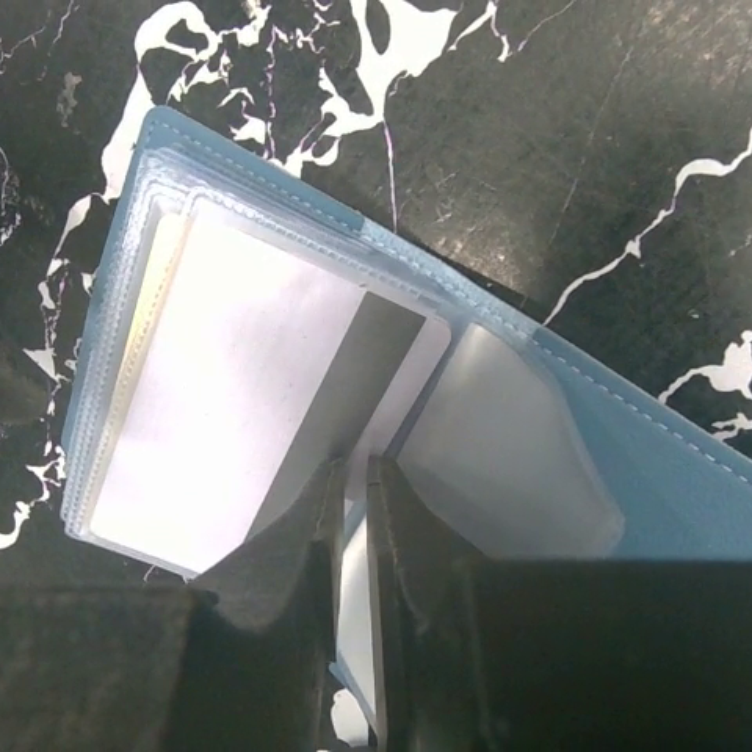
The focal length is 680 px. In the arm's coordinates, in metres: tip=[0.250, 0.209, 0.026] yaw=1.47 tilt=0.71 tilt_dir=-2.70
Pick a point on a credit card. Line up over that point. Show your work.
Credit card: at (144, 336)
Spot straight below the gripper: (355, 441)
Offset right in the image ≈ -0.036 m
Offset up in the image ≈ 0.029 m
Image right, in the arm's axes = (cos(yaw), sin(yaw)) = (cos(1.47), sin(1.47)) = (0.101, 0.995)
Image up, in the arm's axes = (-sin(yaw), cos(yaw)) = (-0.995, 0.101)
Move = offset right * image right + offset up * image up = -0.036 * (0.101, 0.995) + 0.029 * (-0.995, 0.101) = (-0.032, -0.033) m
Target = tip + move = (0.250, 0.209) + (-0.032, -0.033) = (0.218, 0.176) m
Length of the move = sqrt((-0.032)^2 + (-0.033)^2) = 0.046 m
Lined up already (within 0.02 m)? 0.046 >= 0.02, so no
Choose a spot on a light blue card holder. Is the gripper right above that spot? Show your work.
Light blue card holder: at (671, 472)
Spot straight below the gripper: (355, 441)
Offset right in the image ≈ 0.068 m
Offset up in the image ≈ 0.005 m (measured parallel to the ground, though from here the point appears below the landing spot)
Image right, in the arm's axes = (cos(yaw), sin(yaw)) = (cos(1.47), sin(1.47)) = (0.101, 0.995)
Image up, in the arm's axes = (-sin(yaw), cos(yaw)) = (-0.995, 0.101)
Move = offset right * image right + offset up * image up = 0.068 * (0.101, 0.995) + 0.005 * (-0.995, 0.101) = (0.002, 0.068) m
Target = tip + move = (0.250, 0.209) + (0.002, 0.068) = (0.252, 0.277) m
Length of the move = sqrt(0.002^2 + 0.068^2) = 0.068 m
Lined up (within 0.02 m)? 0.068 >= 0.02, so no
